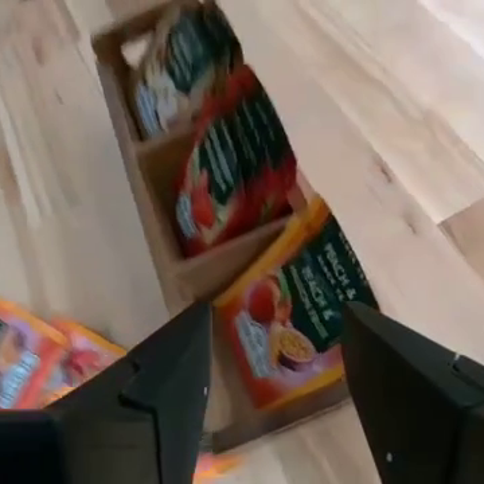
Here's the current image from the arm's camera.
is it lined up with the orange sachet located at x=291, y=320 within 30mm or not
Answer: No
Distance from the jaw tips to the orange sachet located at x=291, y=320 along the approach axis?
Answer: 70mm
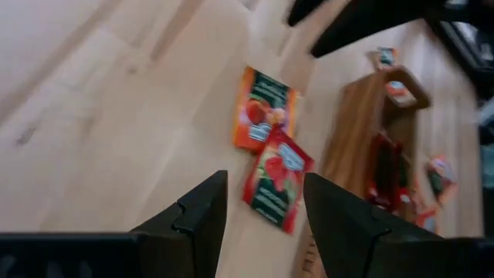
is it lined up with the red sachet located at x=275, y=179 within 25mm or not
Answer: No
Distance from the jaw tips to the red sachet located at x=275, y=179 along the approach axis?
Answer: 94mm
